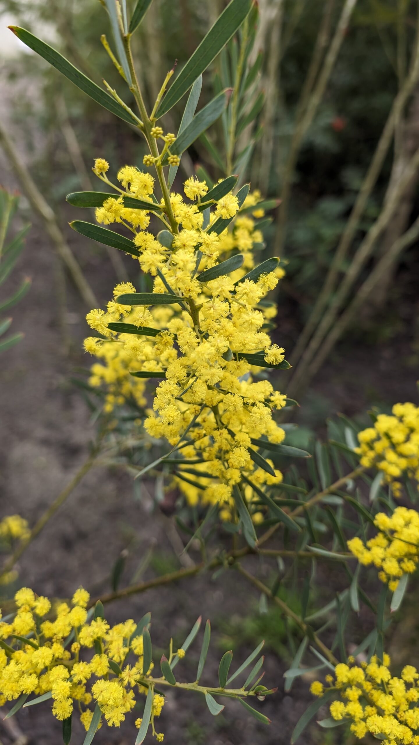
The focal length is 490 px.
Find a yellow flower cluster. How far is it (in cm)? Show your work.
Position in the image: (195, 339)
Edges: (147, 175), (227, 503)
Apparent size = √((227 − 147)² + (503 − 175)²) = 338 px
Real size ≈ 13.5 cm
Distance = focal length × real size ÷ apparent size = 490 × 13.5 ÷ 338 = 19.6 cm
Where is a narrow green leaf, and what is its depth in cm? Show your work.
Position in the image: (73, 74)
Edges: (9, 26), (136, 123)
Apparent size = √((136 − 9)² + (123 − 26)²) = 160 px
Real size ≈ 5.0 cm
Distance = focal length × real size ÷ apparent size = 490 × 5.0 ÷ 160 = 15.3 cm
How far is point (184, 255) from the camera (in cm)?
17.0
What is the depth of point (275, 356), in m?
0.189
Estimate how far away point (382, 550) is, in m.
0.236
